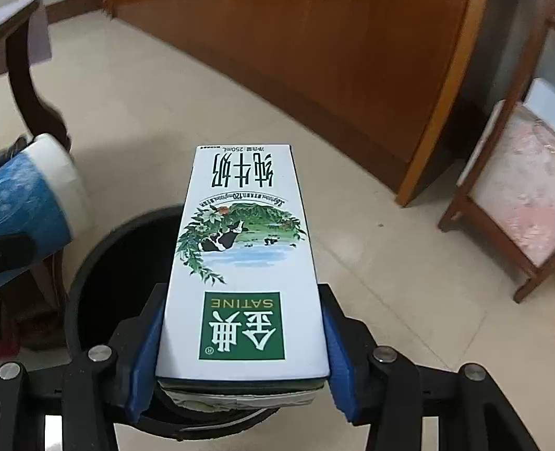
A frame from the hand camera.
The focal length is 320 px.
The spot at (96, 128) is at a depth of 81.3 centimeters.
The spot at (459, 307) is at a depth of 57.2 centimeters.
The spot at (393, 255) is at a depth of 64.1 centimeters.
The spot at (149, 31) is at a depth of 137.9 centimeters.
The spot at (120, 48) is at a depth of 128.2 centimeters.
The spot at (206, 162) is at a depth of 15.5 centimeters.
